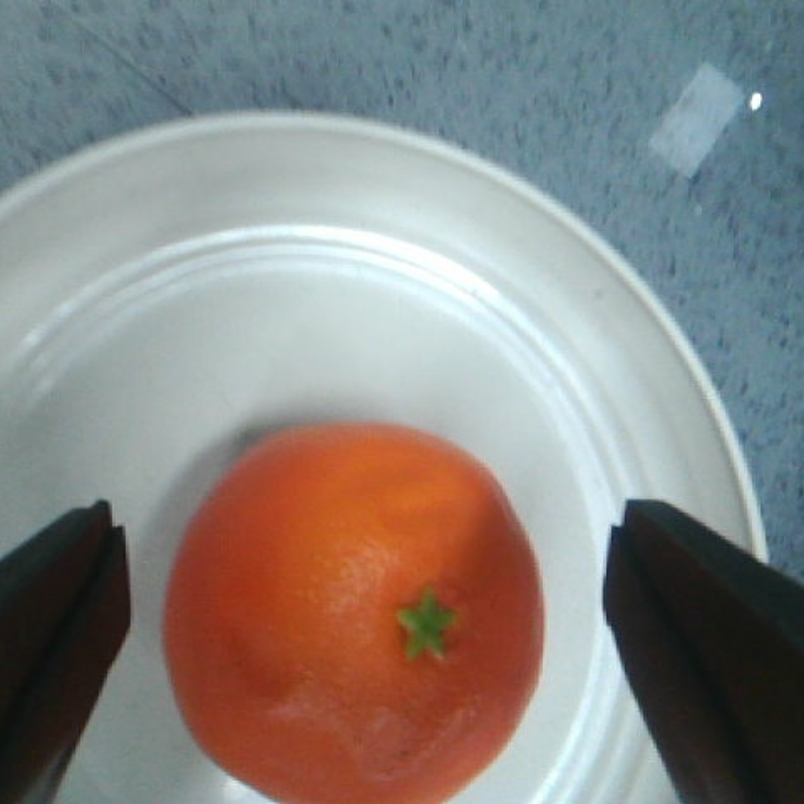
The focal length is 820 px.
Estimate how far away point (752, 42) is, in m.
0.257
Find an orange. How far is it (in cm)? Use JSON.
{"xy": [354, 628], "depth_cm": 13.1}
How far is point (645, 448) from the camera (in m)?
0.204
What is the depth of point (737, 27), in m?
0.256
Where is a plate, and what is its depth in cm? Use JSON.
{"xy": [208, 283], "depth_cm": 19.4}
